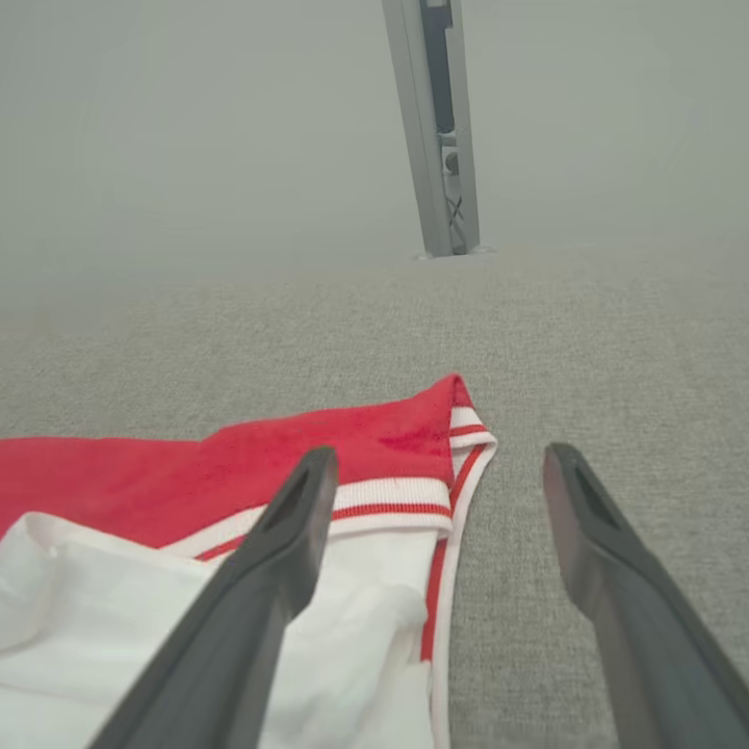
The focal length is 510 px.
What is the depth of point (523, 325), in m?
0.26
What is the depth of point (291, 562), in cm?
7.9
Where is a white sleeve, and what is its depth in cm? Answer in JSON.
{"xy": [112, 624], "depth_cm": 12.8}
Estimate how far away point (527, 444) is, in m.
0.19
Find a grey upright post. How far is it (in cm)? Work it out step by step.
Pixel: (429, 130)
Opposite edges: (404, 130), (470, 120)
Apparent size = sqrt((470 - 404)**2 + (130 - 120)**2) = 67 px
True size ~ 7.2 cm
Distance from the camera = focal length * true size / apparent size = 510 * 7.2 / 67 = 54.8 cm
